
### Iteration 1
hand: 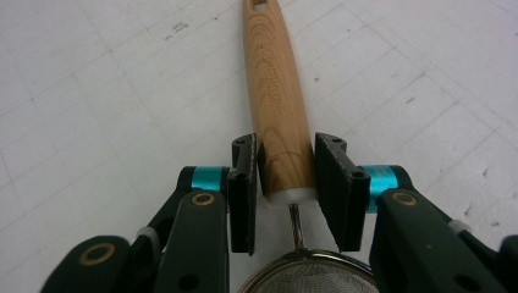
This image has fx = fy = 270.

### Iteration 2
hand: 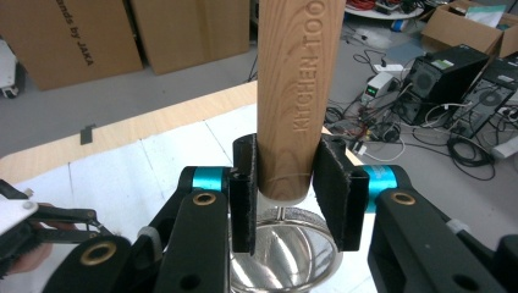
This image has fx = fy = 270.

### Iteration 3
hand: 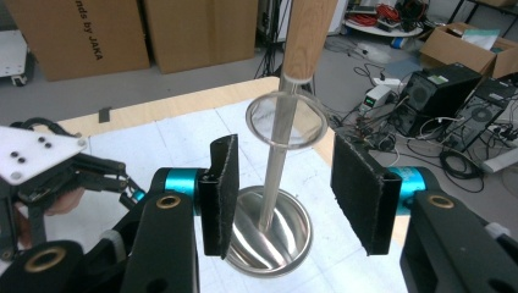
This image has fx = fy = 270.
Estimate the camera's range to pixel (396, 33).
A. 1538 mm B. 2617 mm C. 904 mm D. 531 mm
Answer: B
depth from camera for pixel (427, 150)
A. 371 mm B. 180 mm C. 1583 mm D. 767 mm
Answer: C
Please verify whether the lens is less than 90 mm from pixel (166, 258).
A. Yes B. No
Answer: A
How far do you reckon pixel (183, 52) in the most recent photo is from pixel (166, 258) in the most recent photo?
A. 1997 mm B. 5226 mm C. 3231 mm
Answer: A
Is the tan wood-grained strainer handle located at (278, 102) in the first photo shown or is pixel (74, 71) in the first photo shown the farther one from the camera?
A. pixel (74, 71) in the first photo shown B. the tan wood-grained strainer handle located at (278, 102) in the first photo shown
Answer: A
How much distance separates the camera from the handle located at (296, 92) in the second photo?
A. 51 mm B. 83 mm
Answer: B
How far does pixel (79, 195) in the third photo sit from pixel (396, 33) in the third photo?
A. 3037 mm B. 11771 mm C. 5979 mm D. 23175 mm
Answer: A
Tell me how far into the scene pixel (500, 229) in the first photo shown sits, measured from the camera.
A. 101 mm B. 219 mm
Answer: A
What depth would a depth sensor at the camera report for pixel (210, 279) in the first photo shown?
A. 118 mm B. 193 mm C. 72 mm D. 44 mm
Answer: D
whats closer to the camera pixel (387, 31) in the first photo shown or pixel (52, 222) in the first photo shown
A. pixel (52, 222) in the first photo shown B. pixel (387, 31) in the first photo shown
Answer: A
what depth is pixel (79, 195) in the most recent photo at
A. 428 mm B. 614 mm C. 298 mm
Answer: C
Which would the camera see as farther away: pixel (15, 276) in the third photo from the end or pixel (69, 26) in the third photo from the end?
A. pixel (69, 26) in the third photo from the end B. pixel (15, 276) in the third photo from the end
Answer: A
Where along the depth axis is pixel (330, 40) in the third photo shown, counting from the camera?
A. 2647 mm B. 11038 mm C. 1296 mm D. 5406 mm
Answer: A
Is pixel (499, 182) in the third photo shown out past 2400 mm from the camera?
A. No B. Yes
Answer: A
